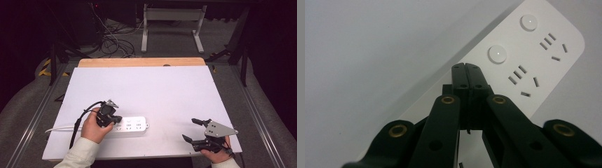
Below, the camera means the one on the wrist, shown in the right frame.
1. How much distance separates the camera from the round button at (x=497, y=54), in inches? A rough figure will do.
It's about 5 in away.
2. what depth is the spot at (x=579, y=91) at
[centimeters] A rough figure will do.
It's about 16 cm away.
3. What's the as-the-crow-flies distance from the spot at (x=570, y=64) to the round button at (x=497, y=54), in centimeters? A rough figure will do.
My estimate is 7 cm.
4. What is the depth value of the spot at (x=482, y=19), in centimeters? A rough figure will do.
It's about 16 cm away.
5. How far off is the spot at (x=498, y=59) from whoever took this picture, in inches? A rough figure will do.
Roughly 5 in from the viewpoint.
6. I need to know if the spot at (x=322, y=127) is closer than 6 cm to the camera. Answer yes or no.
No.
